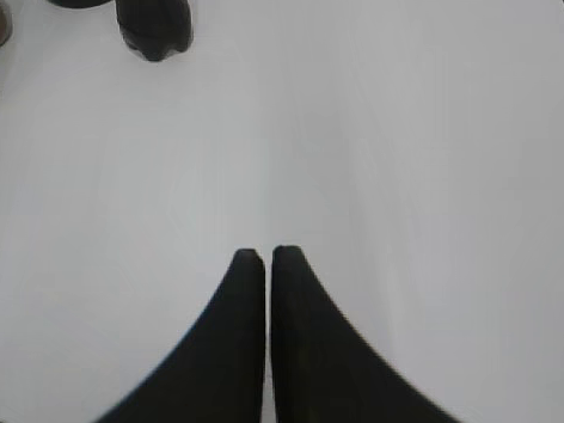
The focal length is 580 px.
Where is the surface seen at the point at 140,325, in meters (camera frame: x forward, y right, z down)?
(0.367, -0.087, 0.070)

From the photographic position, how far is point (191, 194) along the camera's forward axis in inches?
16.31

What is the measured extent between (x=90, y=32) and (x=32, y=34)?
0.052 metres

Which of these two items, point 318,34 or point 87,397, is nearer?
point 87,397

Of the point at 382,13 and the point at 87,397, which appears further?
the point at 382,13

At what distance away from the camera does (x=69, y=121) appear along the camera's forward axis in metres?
0.457

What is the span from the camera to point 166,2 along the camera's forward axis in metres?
0.436

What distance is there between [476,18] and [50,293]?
0.390 metres

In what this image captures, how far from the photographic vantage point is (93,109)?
0.462 meters

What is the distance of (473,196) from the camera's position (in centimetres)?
39.7

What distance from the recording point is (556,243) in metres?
0.375

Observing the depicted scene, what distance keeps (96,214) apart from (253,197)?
0.365ft

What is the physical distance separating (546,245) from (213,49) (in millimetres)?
296

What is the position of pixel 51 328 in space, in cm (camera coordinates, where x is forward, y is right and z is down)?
(37.0, -14.3, 7.2)

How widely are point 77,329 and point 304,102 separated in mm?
229

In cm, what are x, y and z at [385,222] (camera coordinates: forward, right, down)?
(39.1, 6.9, 0.7)

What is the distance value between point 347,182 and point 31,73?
28.5 cm

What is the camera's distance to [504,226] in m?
0.383

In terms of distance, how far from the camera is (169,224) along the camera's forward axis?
40.3cm

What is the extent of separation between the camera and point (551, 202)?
390mm
